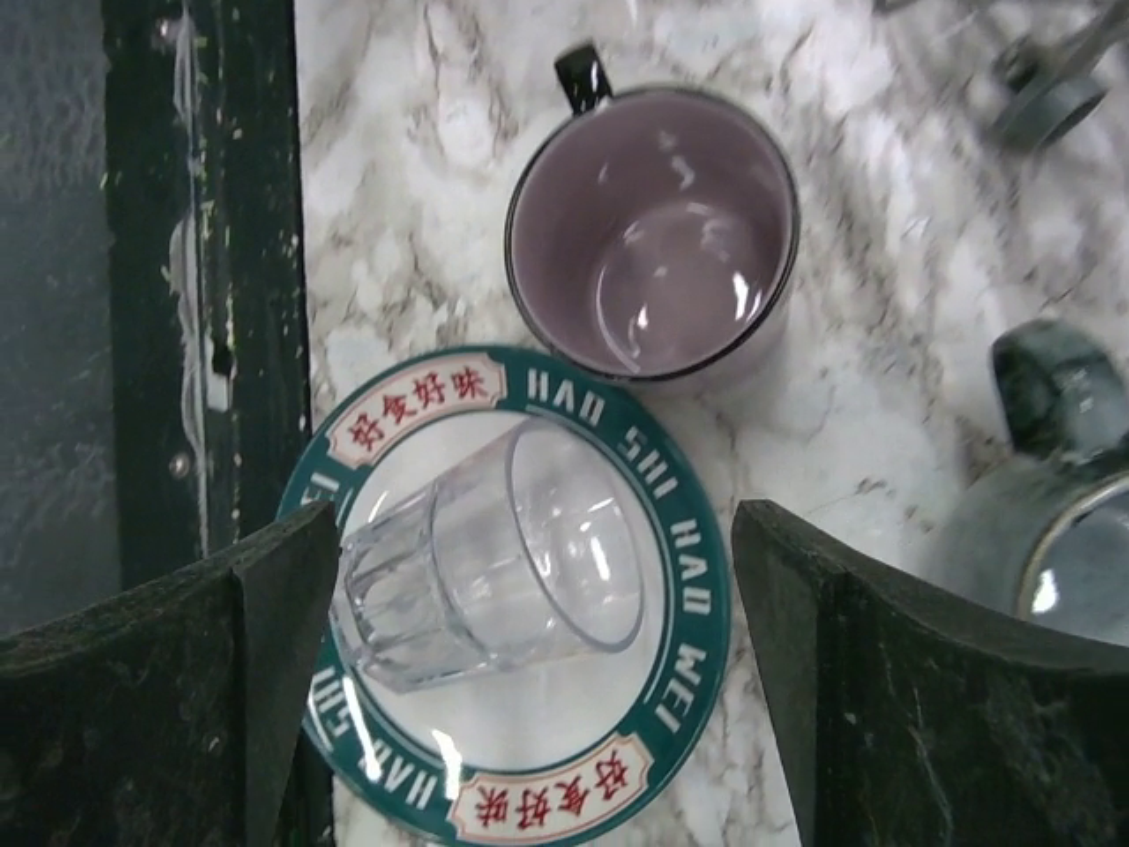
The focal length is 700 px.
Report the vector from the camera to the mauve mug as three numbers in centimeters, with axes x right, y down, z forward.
(3.5, -8.3, 28.1)
